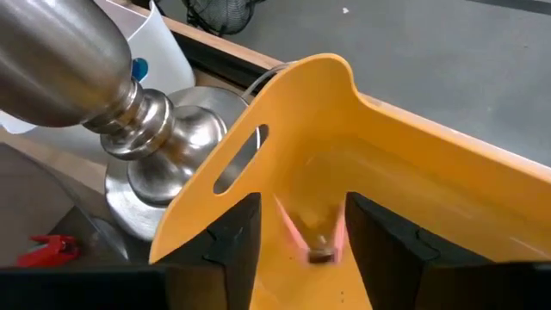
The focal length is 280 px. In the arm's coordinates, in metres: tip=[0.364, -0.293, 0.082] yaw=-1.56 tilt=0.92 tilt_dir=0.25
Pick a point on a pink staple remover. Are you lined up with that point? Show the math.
Pink staple remover: pixel (321, 256)
Where the gripper would land if lowered vertically: (334, 245)
Offset right in the picture ≈ -0.009 m
Offset up in the picture ≈ -0.006 m
Picture right, in the arm's axes = (cos(yaw), sin(yaw)) = (cos(-1.56), sin(-1.56)) = (0.011, -1.000)
Picture up, in the arm's axes = (-sin(yaw), cos(yaw)) = (1.000, 0.011)
Move = offset right * picture right + offset up * picture up = -0.009 * (0.011, -1.000) + (-0.006) * (1.000, 0.011) = (-0.006, 0.009) m
Target = tip + move = (0.364, -0.293) + (-0.006, 0.009) = (0.358, -0.284) m
Distance to move = sqrt((-0.006)^2 + 0.009^2) = 0.011 m
Lined up (within 0.02 m)? 0.011 < 0.02, so yes
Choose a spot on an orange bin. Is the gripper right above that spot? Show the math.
Orange bin: pixel (413, 198)
Where the gripper would land if lowered vertically: (334, 245)
Offset right in the picture ≈ 0.051 m
Offset up in the picture ≈ 0.025 m
Picture right, in the arm's axes = (cos(yaw), sin(yaw)) = (cos(-1.56), sin(-1.56)) = (0.011, -1.000)
Picture up, in the arm's axes = (-sin(yaw), cos(yaw)) = (1.000, 0.011)
Move = offset right * picture right + offset up * picture up = 0.051 * (0.011, -1.000) + 0.025 * (1.000, 0.011) = (0.026, -0.051) m
Target = tip + move = (0.364, -0.293) + (0.026, -0.051) = (0.390, -0.344) m
Distance to move = sqrt(0.026^2 + (-0.051)^2) = 0.057 m
Lined up (within 0.02 m)? 0.057 >= 0.02, so no
